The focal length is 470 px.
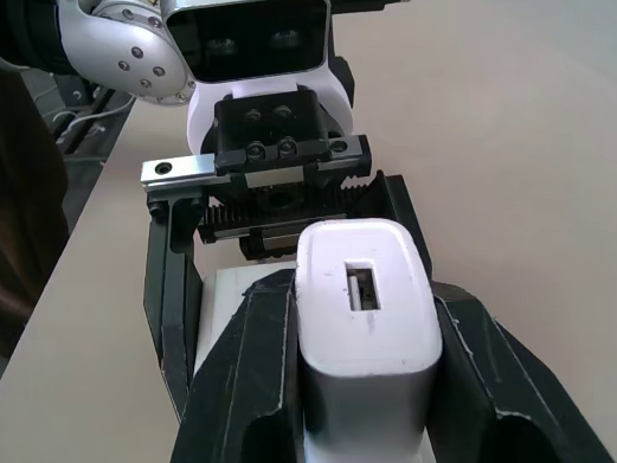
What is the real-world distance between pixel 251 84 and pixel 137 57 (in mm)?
109

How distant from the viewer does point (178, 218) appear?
0.147 metres

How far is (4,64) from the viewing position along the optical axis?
252 millimetres

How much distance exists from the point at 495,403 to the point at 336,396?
0.024 m

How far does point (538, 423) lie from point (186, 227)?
0.383 ft

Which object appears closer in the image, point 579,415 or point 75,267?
point 579,415

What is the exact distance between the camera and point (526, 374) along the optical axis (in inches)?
2.49

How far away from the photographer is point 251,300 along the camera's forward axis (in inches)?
3.13

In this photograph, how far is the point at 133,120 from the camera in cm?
36.5

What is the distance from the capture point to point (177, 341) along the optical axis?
121 millimetres

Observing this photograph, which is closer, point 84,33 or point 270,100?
point 270,100

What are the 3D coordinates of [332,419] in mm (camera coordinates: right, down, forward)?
(4, 31, 76)

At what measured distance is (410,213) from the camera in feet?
0.473

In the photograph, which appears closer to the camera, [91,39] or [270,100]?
[270,100]

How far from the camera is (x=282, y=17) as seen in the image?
0.124 meters

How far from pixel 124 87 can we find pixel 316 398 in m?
0.231

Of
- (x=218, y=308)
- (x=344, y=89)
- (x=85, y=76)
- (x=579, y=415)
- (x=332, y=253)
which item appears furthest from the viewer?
(x=85, y=76)

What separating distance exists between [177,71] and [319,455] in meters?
0.211

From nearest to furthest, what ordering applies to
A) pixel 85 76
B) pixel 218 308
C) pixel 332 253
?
pixel 332 253, pixel 218 308, pixel 85 76

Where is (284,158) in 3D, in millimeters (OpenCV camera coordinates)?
(-7, -23, 146)

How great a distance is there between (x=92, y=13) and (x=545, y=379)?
251 millimetres

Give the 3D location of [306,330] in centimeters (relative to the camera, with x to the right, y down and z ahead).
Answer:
(0.0, 1.6, 7.5)

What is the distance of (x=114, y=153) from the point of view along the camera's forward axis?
0.322 metres
